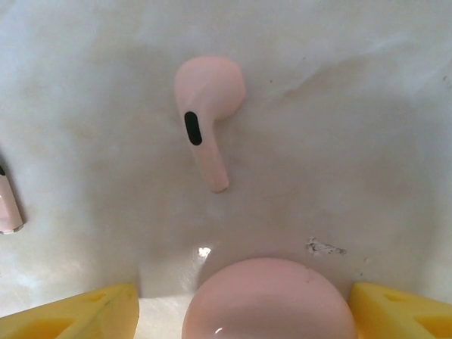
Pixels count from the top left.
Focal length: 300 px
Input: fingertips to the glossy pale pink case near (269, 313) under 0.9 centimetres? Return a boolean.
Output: false
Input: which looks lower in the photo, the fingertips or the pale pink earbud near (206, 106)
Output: In the photo, the fingertips appear lower than the pale pink earbud near (206, 106).
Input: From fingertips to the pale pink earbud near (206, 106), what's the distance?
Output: Around 0.060 metres, I'd say.
